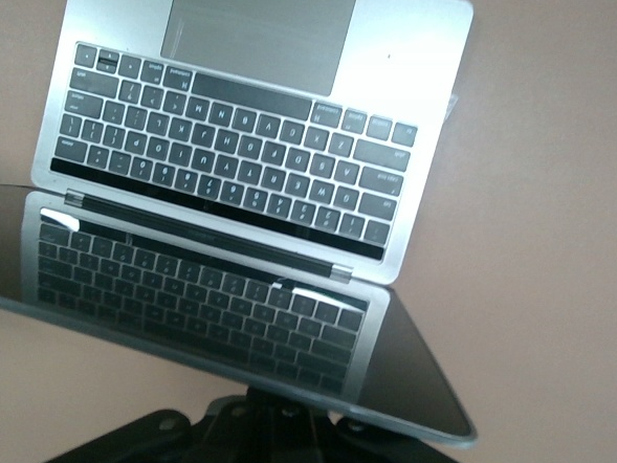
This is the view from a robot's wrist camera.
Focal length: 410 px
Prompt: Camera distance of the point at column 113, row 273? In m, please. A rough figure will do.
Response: 0.18 m

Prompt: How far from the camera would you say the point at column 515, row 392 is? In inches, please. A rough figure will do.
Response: 12 in

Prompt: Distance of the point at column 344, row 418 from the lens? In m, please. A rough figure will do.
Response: 0.11 m

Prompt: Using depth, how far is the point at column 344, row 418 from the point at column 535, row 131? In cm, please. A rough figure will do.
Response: 28 cm

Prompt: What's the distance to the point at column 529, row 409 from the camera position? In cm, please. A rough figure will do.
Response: 31 cm

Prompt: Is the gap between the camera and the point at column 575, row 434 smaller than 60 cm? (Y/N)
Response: Y

